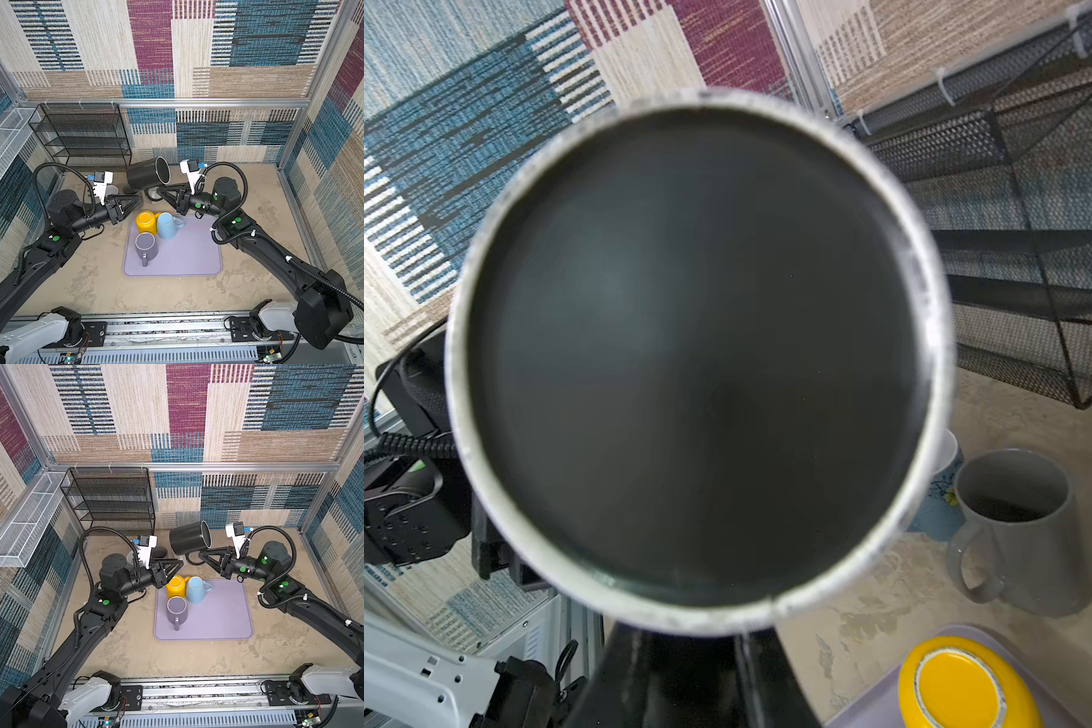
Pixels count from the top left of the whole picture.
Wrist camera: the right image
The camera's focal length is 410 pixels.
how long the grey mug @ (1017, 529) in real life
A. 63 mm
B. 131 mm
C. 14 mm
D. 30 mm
B
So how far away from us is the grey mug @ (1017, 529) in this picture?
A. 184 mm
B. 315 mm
B
